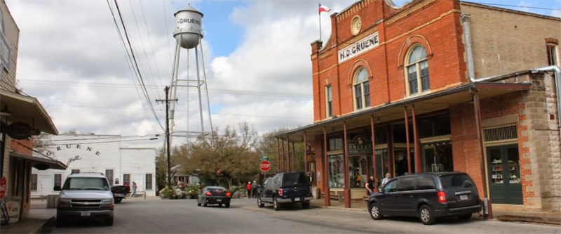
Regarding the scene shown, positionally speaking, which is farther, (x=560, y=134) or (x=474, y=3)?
(x=474, y=3)

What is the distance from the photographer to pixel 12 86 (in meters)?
16.5

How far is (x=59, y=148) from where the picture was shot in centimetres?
4881

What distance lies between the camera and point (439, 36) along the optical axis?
852 inches

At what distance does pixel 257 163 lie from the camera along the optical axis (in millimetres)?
53250

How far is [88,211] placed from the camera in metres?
15.8

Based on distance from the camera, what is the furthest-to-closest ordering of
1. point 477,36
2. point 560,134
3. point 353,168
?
point 353,168 > point 477,36 > point 560,134

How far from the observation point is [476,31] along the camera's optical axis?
21.0m

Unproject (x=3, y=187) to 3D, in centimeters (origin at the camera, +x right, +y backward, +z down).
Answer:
(-680, -1193, 172)

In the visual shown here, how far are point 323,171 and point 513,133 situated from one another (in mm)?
15191

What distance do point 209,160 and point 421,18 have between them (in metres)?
32.9

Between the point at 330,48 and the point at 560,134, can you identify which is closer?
the point at 560,134

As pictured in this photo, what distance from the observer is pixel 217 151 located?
51.3 metres

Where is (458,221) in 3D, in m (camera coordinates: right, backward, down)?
(5.65, -15.37, 3.31)

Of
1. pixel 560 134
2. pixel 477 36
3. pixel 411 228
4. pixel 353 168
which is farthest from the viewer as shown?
pixel 353 168

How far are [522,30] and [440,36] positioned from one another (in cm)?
396

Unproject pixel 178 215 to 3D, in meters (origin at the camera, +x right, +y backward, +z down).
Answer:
(-4.52, -21.48, 4.35)

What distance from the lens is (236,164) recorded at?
51.2m

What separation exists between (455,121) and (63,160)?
4084cm

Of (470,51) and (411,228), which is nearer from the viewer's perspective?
(411,228)

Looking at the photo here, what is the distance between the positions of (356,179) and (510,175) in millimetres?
11297

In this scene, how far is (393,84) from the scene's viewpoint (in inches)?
979

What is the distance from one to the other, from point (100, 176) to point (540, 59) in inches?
777
